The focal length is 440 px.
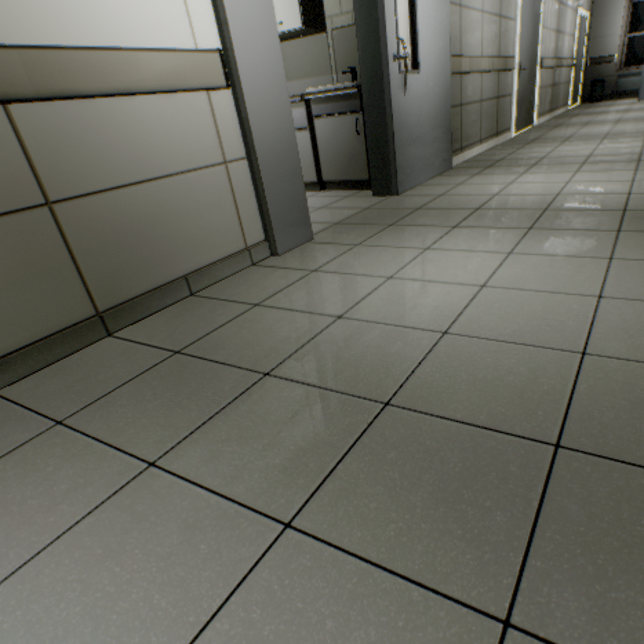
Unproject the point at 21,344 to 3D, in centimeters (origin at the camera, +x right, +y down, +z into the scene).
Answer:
(-122, 10, 194)

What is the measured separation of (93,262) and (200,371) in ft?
2.69

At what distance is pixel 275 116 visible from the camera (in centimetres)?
283

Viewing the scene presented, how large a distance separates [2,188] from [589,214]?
3.18m

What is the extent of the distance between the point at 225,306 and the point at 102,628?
161 centimetres

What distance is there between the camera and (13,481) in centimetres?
133

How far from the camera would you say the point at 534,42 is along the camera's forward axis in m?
7.83

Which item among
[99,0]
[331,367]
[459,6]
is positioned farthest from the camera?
[459,6]

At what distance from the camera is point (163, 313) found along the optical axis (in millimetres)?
2374

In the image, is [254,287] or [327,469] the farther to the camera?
[254,287]

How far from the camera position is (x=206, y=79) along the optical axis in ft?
8.04

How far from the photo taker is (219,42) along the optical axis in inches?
101

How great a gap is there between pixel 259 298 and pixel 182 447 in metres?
1.14

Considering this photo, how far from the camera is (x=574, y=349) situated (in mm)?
1454

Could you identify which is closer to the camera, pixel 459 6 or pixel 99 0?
pixel 99 0

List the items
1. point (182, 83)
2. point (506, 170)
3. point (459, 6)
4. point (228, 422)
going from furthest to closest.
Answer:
point (459, 6), point (506, 170), point (182, 83), point (228, 422)

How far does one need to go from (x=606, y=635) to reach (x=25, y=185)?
230 cm

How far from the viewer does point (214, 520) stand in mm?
1061

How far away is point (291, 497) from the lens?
1.08 meters

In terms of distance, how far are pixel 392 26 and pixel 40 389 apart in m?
3.74

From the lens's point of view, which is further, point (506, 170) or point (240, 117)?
point (506, 170)

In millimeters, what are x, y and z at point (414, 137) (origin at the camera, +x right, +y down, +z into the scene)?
(920, -1783, 4378)

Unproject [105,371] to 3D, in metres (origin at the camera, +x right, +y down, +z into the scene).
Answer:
(-0.87, 0.21, 1.88)
